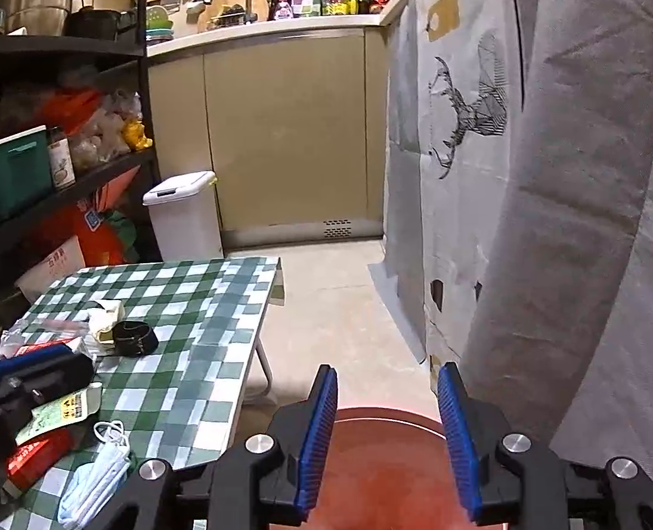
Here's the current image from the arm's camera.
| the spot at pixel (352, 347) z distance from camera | 85.4 cm |
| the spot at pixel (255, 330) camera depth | 42.7 cm |
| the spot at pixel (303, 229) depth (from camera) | 137.1 cm |
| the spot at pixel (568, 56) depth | 17.7 cm |
